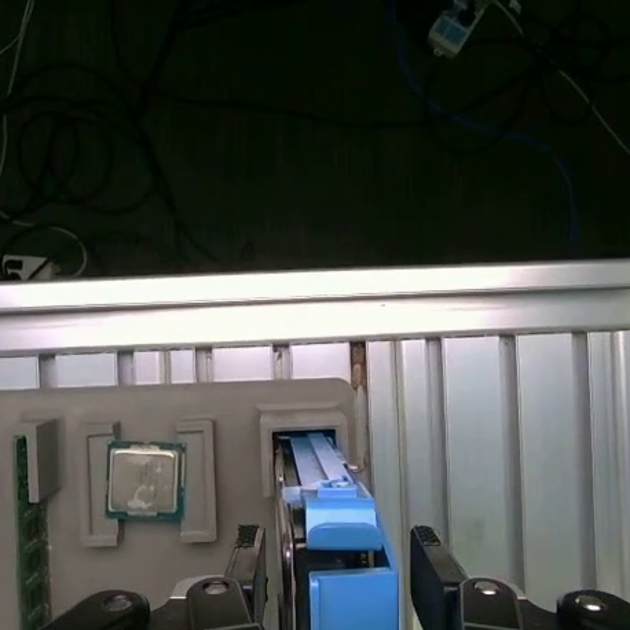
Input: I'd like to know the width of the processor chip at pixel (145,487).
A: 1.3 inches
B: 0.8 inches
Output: A
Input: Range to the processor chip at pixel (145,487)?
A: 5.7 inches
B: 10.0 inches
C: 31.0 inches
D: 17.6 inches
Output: B
